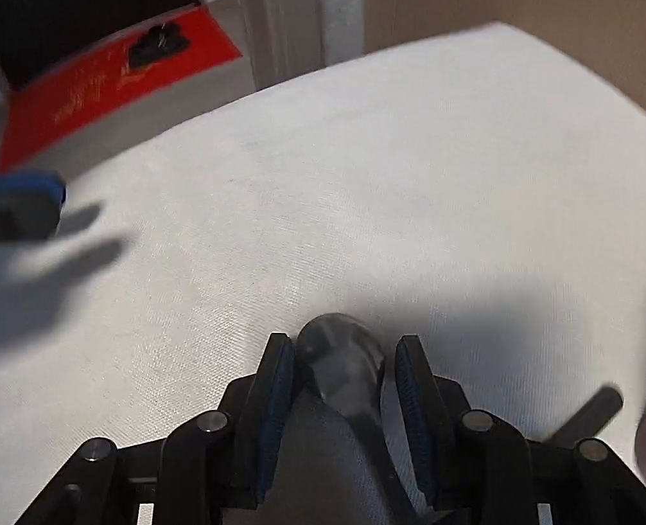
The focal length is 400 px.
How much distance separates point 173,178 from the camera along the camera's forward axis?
0.187m

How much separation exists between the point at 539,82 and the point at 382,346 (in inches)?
7.70

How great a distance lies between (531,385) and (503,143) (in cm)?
12.0

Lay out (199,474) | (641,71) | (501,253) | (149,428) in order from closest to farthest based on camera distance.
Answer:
(199,474) < (149,428) < (501,253) < (641,71)

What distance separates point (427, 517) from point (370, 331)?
65mm

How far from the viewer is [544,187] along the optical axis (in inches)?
6.34

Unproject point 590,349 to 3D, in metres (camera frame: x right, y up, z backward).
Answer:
(0.100, -0.034, -0.121)

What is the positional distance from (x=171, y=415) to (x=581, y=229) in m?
0.183

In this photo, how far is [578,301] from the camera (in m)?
0.132

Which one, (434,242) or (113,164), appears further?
(113,164)

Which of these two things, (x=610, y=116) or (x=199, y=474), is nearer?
(x=199, y=474)

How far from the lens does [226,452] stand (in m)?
0.076

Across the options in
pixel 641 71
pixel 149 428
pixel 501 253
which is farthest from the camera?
pixel 641 71

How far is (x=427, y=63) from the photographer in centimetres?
21.9

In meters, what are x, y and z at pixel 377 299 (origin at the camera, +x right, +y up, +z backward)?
(0.020, -0.013, -0.143)

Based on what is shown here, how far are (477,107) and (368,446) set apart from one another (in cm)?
17.7

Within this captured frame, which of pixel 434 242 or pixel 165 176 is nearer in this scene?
pixel 434 242

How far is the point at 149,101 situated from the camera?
3.545ft

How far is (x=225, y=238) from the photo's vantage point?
0.540 feet

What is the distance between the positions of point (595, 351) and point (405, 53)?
0.683 ft

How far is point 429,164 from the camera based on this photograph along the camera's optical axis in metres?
0.174

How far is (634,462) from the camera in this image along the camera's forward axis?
96 mm

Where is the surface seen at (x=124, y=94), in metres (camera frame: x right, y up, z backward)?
(-0.683, 0.559, -1.133)
